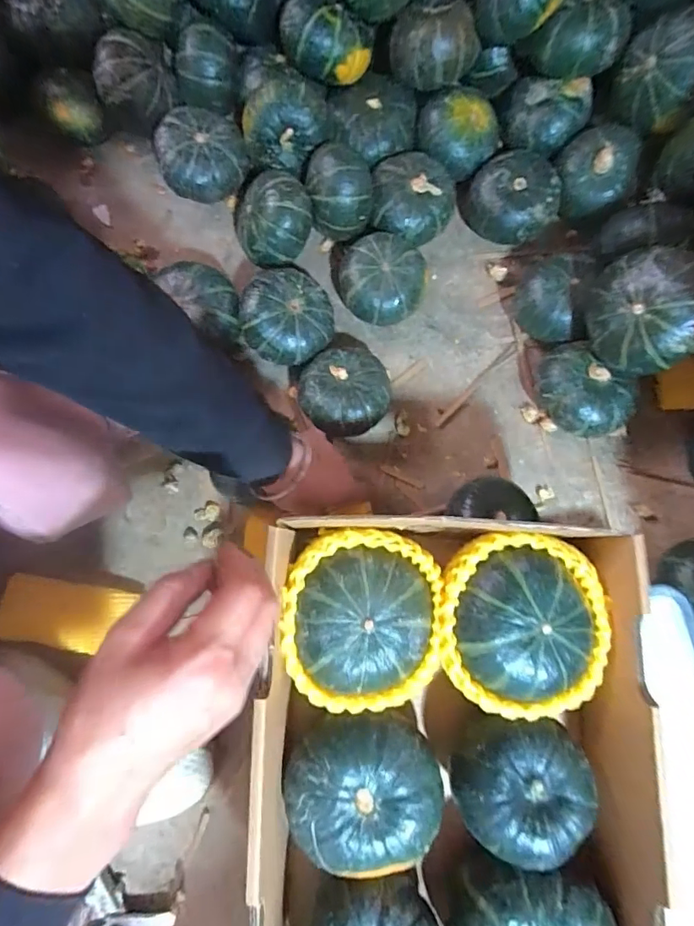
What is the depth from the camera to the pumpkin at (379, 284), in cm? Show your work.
Opposite edges: (377, 231), (377, 326)
Physical size parallel to the image plane ~ 10.6 cm
Apparent size = 326 - 231 = 95 px
Focal length ~ 470 px
Depth = focal length * physical size / apparent size = 470 * 10.6 / 95 = 52.4 cm
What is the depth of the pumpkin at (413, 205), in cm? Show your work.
Opposite edges: (415, 151), (415, 247)
Physical size parallel to the image plane ~ 11.0 cm
Apparent size = 247 - 151 = 96 px
Depth = focal length * physical size / apparent size = 470 * 11.0 / 96 = 53.9 cm
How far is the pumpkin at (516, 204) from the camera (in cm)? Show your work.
Opposite edges: (458, 198), (560, 198)
Physical size parallel to the image plane ~ 11.7 cm
Apparent size = 560 - 458 = 102 px
Depth = focal length * physical size / apparent size = 470 * 11.7 / 102 = 53.9 cm
